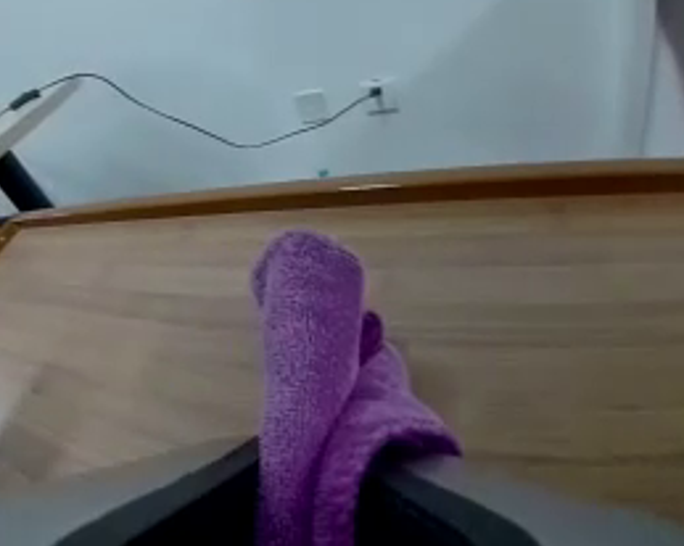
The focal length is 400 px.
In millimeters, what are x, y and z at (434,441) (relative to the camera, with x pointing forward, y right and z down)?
(92, 22, 41)

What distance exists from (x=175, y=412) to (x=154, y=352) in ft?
0.13

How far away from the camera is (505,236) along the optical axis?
173 mm

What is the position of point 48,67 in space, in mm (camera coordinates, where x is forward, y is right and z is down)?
(1106, -1053, -731)

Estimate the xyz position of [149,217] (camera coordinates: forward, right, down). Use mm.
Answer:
(269, -141, -40)

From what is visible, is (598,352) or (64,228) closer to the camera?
(598,352)

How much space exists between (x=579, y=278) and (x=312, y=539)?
5.33 inches

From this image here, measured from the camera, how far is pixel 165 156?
1307 mm

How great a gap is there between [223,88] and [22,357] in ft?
3.37

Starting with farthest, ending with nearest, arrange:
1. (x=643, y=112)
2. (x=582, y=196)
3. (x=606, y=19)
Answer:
(x=643, y=112) → (x=606, y=19) → (x=582, y=196)

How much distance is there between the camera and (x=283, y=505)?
0.260ft

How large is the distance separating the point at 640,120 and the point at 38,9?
5.736 feet

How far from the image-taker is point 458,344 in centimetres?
14.7

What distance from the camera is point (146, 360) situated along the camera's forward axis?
0.18 meters

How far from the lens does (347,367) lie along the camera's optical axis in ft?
0.33

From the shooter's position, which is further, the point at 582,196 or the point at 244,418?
the point at 582,196

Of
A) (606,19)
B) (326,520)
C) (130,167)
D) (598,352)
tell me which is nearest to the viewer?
(326,520)

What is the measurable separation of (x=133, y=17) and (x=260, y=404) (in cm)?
122.2

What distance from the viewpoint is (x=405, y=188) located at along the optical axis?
0.660 ft

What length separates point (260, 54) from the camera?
932mm

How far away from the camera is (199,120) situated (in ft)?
3.76

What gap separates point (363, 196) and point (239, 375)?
0.368ft
